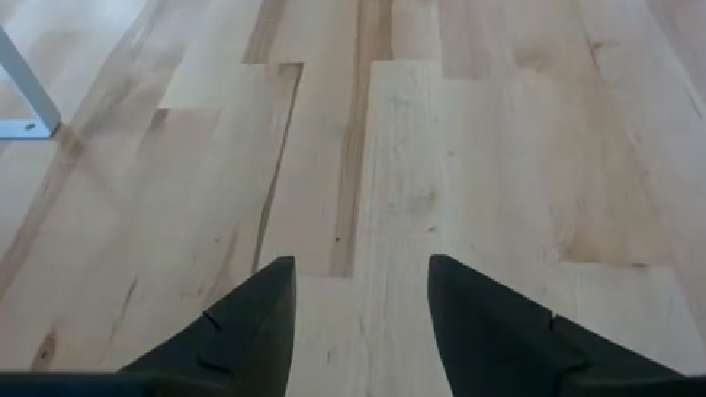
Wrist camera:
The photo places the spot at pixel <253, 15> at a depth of 343 millimeters.
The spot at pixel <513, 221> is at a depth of 216 millimeters.
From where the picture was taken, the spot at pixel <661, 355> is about 177 millimeters away.
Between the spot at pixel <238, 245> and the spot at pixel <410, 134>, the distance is 107 millimeters.
